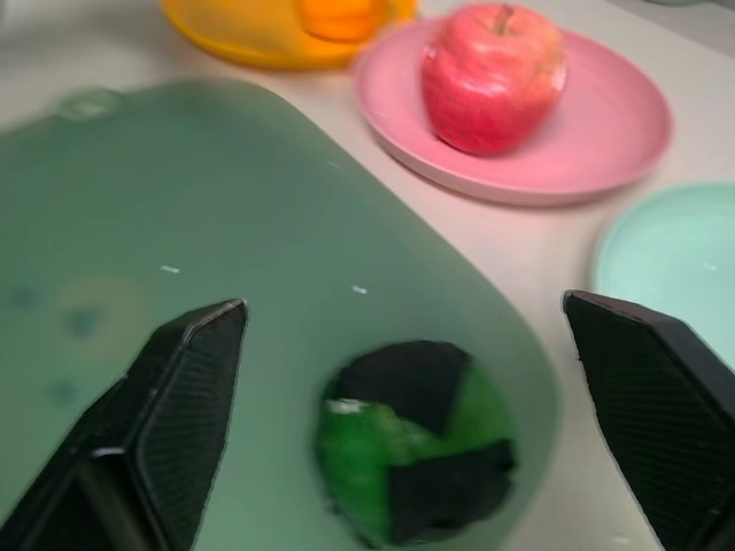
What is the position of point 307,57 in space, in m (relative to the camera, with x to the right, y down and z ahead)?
(-0.037, -0.149, 0.311)

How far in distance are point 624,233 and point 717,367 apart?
18.4cm

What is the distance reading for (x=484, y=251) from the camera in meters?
0.227

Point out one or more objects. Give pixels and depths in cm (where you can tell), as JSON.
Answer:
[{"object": "yellow plate", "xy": [248, 40]}, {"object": "green mat", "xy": [206, 229]}, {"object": "apple", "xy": [493, 74], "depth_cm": 22.6}, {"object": "dark green fruit", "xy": [414, 441], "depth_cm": 12.4}, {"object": "pink plate", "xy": [609, 125], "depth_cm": 28.3}]

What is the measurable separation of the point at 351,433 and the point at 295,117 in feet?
0.704

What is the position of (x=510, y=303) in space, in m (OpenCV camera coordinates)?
(0.068, 0.014, 0.207)

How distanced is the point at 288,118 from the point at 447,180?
0.356 feet

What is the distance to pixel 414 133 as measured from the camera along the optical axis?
0.278 meters

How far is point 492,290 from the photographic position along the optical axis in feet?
0.692

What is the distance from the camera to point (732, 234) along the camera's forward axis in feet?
0.763

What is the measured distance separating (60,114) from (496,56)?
0.828ft

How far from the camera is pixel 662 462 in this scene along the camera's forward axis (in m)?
0.068

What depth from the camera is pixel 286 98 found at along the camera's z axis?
29.7 cm

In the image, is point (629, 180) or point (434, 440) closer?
point (434, 440)

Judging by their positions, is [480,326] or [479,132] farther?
[479,132]

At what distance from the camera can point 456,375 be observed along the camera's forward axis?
13.7 cm

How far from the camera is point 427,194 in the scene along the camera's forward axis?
0.820 ft
